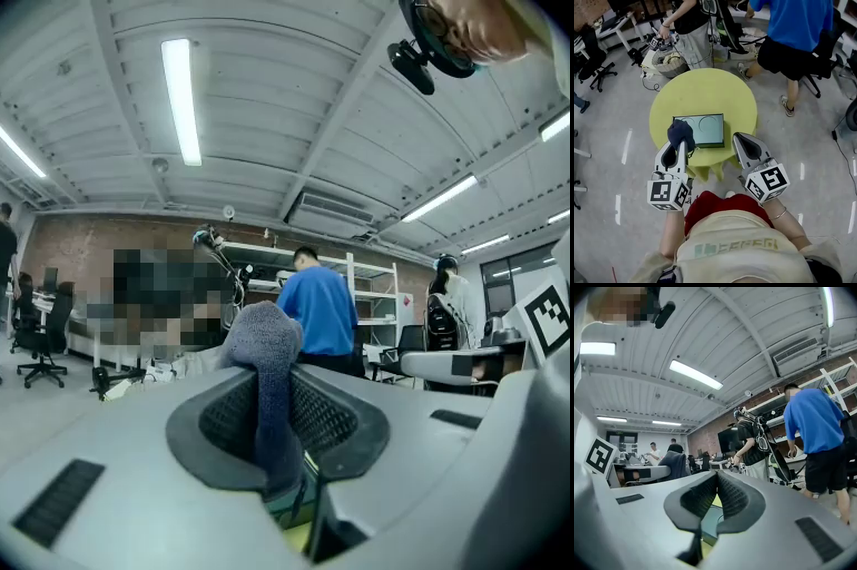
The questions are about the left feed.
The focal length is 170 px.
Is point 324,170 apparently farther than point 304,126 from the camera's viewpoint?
Yes

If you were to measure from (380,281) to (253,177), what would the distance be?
126.95 inches

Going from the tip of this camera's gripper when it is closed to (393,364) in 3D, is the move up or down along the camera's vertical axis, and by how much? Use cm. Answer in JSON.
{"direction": "down", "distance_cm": 110.7}

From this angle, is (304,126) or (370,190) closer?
(304,126)

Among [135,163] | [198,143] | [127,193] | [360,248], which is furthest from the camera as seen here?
[360,248]

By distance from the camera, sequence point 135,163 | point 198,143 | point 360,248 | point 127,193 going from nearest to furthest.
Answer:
point 198,143 → point 135,163 → point 127,193 → point 360,248

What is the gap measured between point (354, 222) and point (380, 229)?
1009 mm

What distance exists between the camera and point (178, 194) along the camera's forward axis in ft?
7.999

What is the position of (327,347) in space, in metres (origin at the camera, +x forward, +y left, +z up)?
(0.929, -0.241, -0.360)

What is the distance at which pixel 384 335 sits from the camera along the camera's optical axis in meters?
2.914

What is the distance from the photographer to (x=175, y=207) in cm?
238.3

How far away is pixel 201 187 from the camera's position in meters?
2.352

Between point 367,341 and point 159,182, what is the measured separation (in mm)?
4600

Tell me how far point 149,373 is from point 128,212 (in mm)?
2740

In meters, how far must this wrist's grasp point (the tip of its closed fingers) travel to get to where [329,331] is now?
0.920

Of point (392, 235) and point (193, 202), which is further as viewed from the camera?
point (392, 235)

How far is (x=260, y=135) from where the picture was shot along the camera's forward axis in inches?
60.33

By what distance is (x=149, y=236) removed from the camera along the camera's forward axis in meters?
2.273

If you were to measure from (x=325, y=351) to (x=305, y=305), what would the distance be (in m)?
0.291

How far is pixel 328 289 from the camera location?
1.040 metres

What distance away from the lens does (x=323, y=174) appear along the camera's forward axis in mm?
2134

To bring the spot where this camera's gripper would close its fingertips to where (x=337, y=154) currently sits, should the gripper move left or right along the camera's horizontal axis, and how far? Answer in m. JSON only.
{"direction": "right", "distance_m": 0.690}

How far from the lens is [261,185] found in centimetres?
240.0

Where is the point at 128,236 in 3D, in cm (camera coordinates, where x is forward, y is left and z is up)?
(214.9, 265.4, 82.8)

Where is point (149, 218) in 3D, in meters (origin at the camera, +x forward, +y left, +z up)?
(2.320, 2.351, 1.166)

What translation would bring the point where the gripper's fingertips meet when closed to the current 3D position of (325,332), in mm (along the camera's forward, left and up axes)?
(850, -239, -225)

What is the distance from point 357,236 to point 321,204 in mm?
1333
